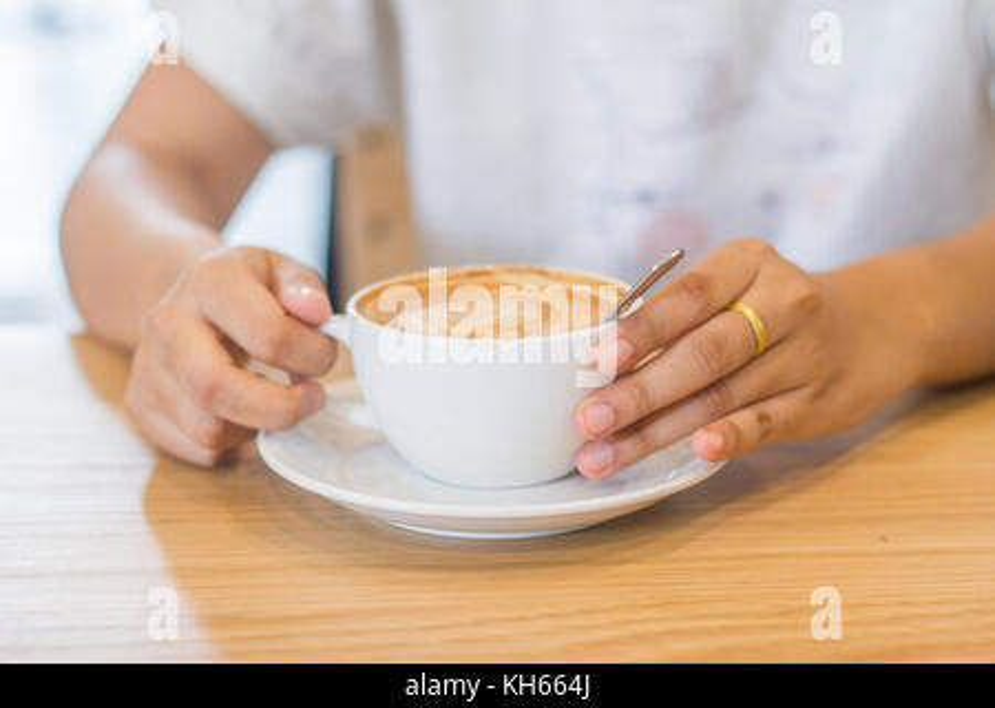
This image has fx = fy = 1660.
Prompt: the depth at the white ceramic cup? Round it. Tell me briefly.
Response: 54cm or so.

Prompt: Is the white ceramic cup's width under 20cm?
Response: yep

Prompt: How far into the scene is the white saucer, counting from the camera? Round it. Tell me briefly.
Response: Depth: 53cm.

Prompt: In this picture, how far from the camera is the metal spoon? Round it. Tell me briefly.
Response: The metal spoon sits about 55cm away.

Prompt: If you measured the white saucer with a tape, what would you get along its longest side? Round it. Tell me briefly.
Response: It's 15cm long.

